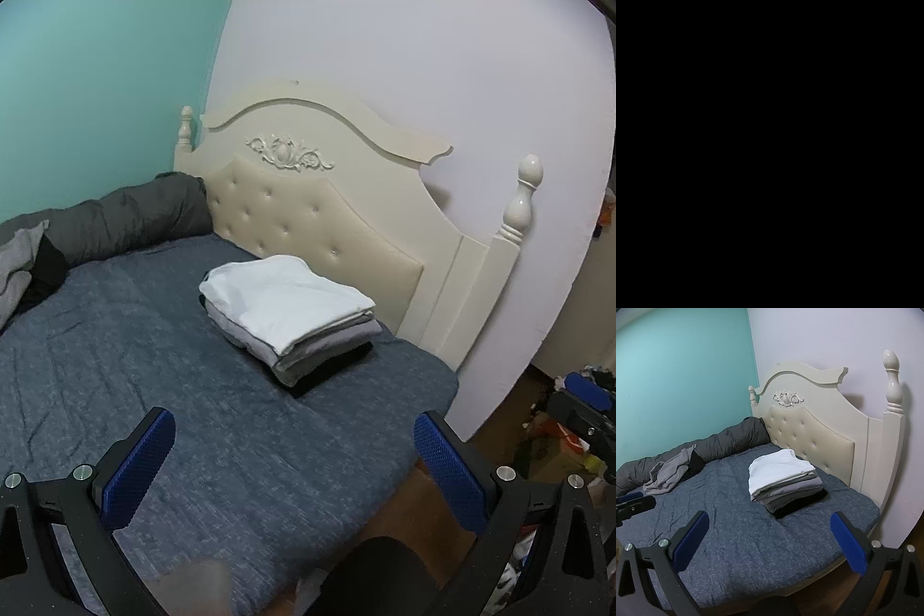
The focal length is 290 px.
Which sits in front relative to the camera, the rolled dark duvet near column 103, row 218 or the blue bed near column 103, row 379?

the blue bed

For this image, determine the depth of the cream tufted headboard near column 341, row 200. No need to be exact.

approx. 31in

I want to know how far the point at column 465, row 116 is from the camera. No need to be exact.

approx. 21in

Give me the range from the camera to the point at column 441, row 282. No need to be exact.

approx. 27in

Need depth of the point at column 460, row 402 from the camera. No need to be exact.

approx. 31in

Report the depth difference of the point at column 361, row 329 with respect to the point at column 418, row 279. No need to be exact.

approx. -6in

